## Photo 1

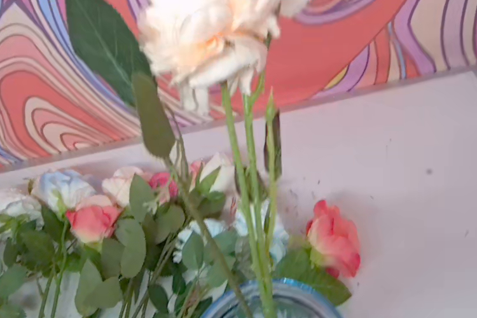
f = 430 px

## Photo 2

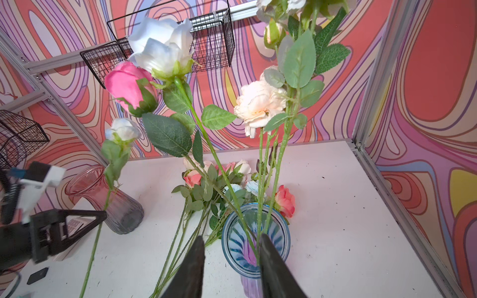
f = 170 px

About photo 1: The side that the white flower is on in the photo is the left.
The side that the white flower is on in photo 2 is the left.
